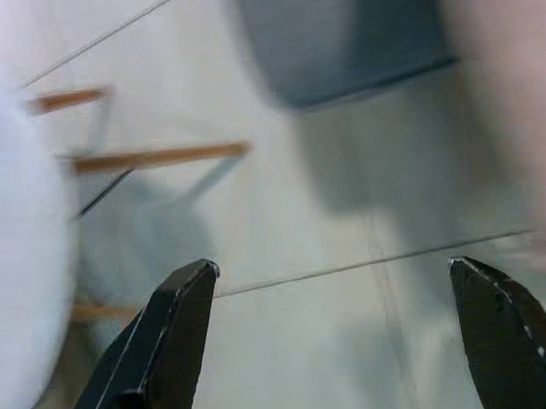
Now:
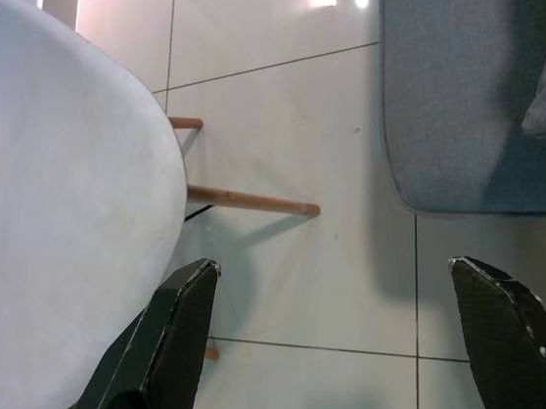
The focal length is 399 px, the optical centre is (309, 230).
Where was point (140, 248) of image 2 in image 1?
[39, 228]
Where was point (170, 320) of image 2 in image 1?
on the gripper
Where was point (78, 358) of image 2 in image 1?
[20, 354]
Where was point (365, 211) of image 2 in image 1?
[292, 134]
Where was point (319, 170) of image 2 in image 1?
[236, 105]
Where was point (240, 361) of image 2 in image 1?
[218, 314]
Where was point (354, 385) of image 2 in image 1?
[328, 303]
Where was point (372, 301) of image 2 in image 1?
[322, 221]
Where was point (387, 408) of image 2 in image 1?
[363, 315]
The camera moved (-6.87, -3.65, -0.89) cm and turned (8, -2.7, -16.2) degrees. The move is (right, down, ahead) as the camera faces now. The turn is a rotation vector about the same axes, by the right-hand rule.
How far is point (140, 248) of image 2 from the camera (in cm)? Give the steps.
Same point in image 1: (39, 228)
Lens distortion: small
With the camera's turn undone = (39, 228) rotated by (-8, 2.7, 16.2) degrees = (69, 212)
Disparity in x = 69 − 140 = -71 px
Pixels from centre = 69 − 309 = -240 px
Depth = (focal length × move right − pixels from centre × move ahead) / disparity = (399 × (-6.87) − (-240) × (-0.89)) / (-71) = (-2741.13 − 213.6) / (-71) = -2954.73 / (-71) = 41.6 cm
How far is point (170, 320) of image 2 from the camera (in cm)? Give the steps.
Same point in image 1: it moves with the camera, so can't triangulate
Depth ≈ 7.8 cm
